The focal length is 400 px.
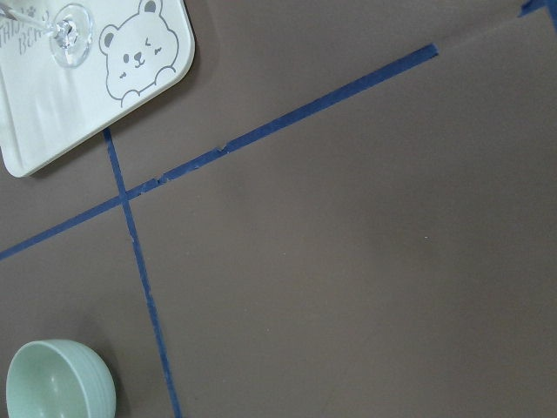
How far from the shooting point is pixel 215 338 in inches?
14.71

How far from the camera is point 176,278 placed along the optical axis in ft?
1.290

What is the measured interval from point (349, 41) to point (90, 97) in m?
0.292

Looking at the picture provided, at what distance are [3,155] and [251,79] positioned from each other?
35.5cm

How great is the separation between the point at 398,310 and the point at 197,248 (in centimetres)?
18.8

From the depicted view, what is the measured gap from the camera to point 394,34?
0.294 metres

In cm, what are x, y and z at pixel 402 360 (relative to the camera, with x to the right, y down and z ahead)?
(9.1, 11.3, 29.7)

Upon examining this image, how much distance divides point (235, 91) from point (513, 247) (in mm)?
250

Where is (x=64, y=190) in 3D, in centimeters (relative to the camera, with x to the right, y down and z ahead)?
(-24.9, -2.0, 46.6)

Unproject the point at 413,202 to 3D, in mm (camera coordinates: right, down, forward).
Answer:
(97, -4, 291)

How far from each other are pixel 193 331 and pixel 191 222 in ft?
0.342

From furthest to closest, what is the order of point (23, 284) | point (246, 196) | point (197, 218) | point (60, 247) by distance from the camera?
point (23, 284), point (60, 247), point (197, 218), point (246, 196)

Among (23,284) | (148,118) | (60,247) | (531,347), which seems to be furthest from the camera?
(23,284)

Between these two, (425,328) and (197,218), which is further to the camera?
(197,218)

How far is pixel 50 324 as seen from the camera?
484 mm

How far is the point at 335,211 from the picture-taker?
0.318 m

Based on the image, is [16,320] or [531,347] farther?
[16,320]

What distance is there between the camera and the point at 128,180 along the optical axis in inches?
16.52

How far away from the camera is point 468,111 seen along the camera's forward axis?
10.74 inches

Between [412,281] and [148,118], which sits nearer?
[412,281]

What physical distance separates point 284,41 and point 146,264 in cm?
25.2

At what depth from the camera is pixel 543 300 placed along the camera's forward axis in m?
0.256

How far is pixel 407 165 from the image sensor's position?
29.2cm
